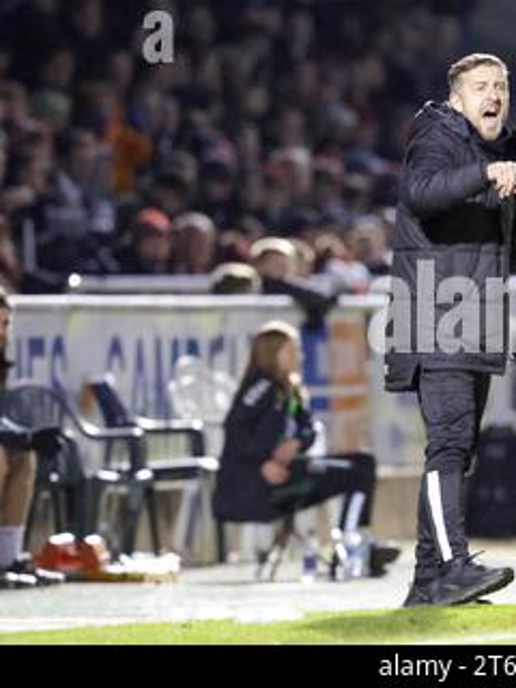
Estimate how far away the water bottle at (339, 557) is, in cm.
1759.4
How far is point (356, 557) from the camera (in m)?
17.719
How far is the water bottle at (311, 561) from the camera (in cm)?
1765.6
